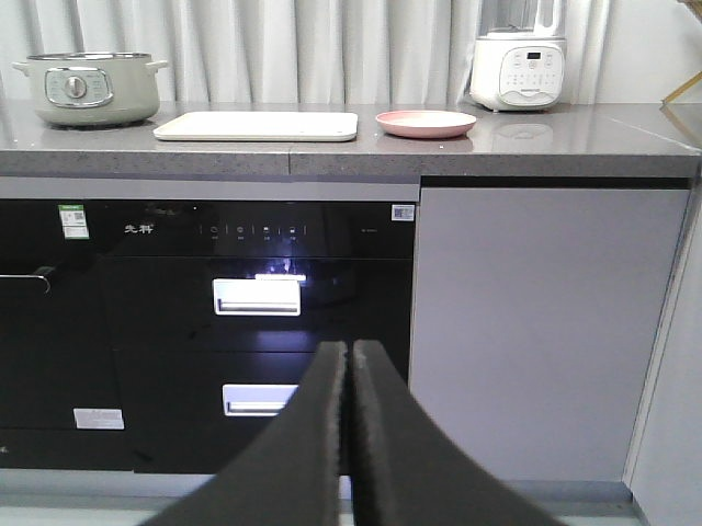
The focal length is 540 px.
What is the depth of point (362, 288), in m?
1.018
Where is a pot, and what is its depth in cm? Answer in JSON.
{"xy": [79, 88], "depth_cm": 103.4}
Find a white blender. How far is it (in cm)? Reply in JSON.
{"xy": [520, 44], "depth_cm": 124.1}
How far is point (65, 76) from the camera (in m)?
1.029
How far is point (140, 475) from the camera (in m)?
1.203
